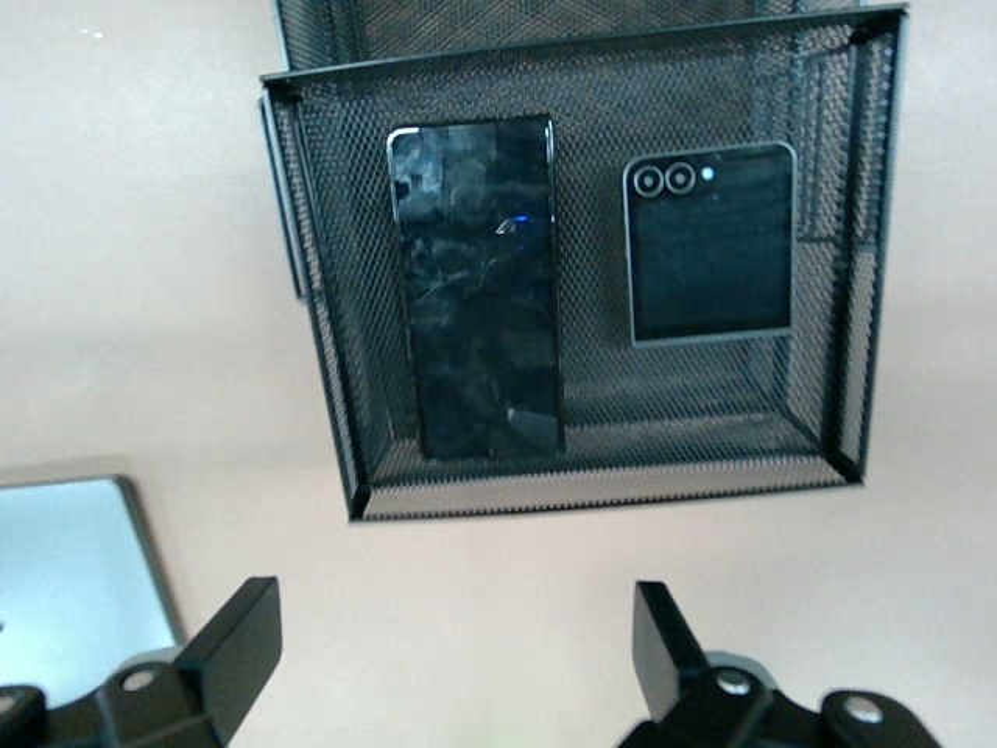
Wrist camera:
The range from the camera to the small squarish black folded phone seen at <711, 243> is 26 centimeters.
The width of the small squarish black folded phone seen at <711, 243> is 7 centimeters.
